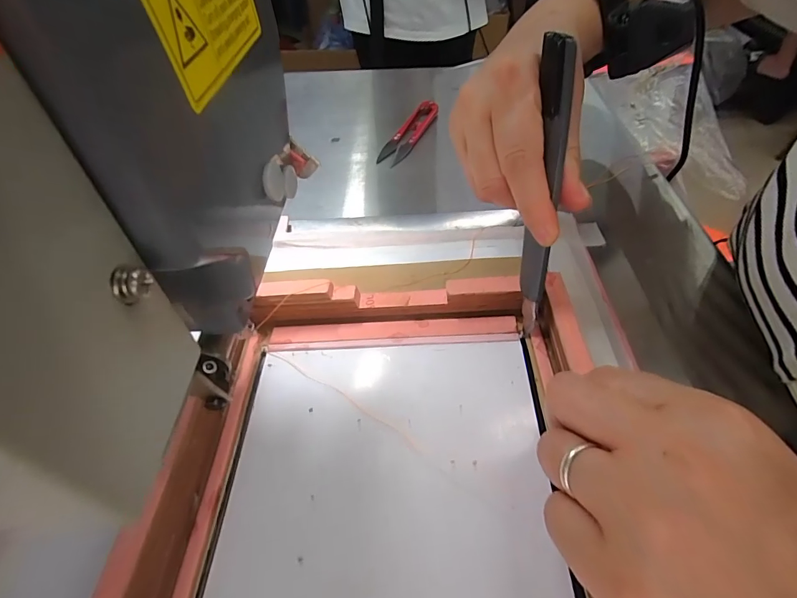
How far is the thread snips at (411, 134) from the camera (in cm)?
41.4
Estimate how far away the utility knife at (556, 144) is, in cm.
20.4
